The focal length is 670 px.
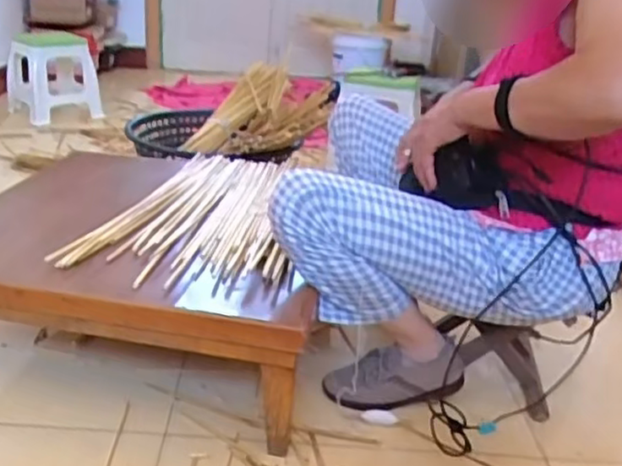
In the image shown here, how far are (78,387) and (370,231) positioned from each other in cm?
55.5

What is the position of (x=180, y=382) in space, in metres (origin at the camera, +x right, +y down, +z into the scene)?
(-0.222, 0.255, 1.125)

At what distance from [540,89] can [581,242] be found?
27.3 cm

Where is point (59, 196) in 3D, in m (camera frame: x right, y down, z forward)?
(-0.477, -0.070, 1.247)

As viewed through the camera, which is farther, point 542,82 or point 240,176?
point 240,176

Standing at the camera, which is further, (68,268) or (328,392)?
(328,392)

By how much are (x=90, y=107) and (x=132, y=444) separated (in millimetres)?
1895

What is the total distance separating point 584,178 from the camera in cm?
95.1

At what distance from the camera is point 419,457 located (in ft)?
3.311

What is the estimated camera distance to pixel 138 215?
114.3cm

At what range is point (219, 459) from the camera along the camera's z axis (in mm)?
971

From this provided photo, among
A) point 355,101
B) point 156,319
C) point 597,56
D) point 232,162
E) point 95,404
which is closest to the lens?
point 597,56

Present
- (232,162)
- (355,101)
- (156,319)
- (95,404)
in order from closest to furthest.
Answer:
(156,319)
(95,404)
(355,101)
(232,162)

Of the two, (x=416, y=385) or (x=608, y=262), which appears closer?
(x=608, y=262)

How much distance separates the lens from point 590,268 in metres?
0.980

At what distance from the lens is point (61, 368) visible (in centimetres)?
113.5

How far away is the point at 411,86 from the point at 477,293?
1439 mm

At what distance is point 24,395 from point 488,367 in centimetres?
84.6

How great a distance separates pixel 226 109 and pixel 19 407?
1.141 metres

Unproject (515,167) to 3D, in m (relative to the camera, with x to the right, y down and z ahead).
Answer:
(0.292, -0.094, 0.989)

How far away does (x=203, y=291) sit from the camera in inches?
39.38

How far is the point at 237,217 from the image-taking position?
1209mm

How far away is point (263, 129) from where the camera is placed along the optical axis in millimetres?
1610
